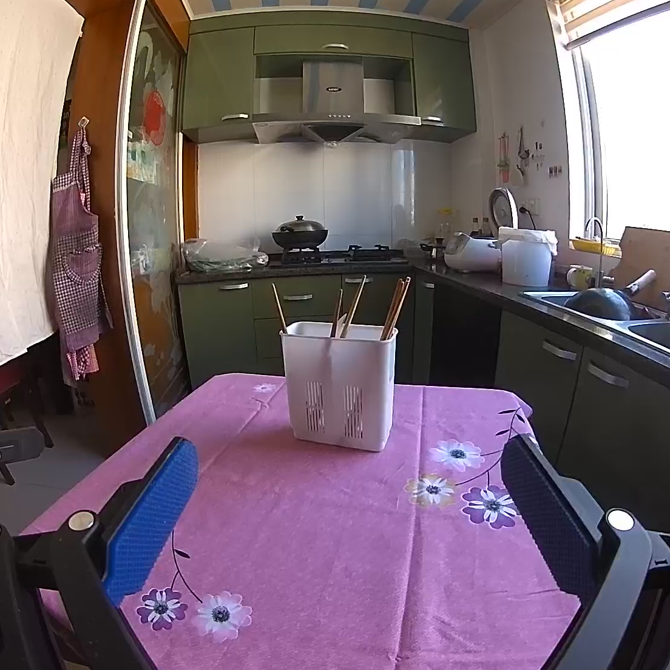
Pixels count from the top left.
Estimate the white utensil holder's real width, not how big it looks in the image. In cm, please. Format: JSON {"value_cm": 14.1}
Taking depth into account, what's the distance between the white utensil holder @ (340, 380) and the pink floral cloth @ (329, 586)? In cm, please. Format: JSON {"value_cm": 25.0}
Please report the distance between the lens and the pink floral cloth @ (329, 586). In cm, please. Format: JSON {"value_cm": 27.9}
